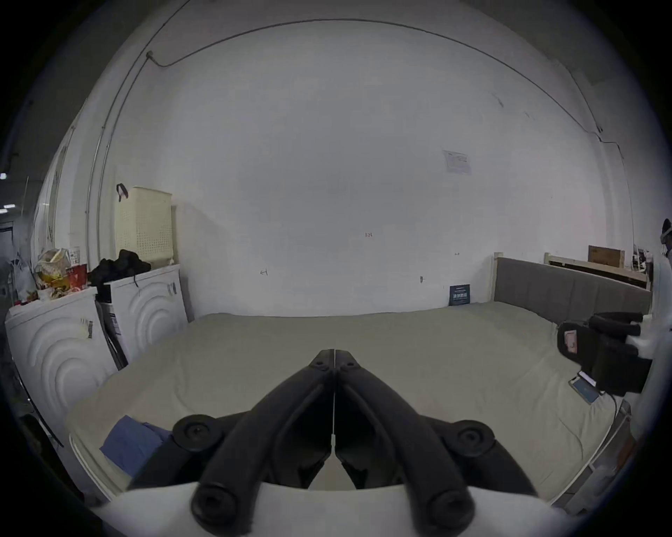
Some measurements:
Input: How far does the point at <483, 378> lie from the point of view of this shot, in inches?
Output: 18.0 inches
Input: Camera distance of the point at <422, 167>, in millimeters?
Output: 1077 millimeters
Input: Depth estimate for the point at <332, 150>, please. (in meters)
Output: 1.064 meters
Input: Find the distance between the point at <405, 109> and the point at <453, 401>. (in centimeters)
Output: 158.1 centimeters
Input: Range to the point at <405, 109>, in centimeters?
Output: 101.0 centimeters
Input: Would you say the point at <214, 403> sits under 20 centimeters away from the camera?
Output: No
